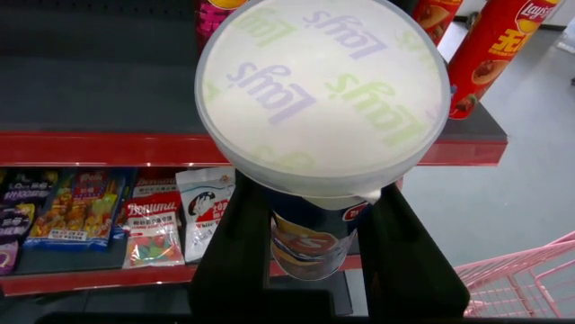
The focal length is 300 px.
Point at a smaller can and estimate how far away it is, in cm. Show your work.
Pixel: (509, 19)
Edges: (470, 30), (509, 61)
Size in the image = √((509 − 470)² + (61 − 30)²) = 50 px
True size ≈ 6.1 cm
Distance = focal length × true size / size in the image = 300 × 6.1 / 50 = 36.6 cm
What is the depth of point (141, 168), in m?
0.789
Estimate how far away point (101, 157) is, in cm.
33.6
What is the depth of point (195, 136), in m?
0.344
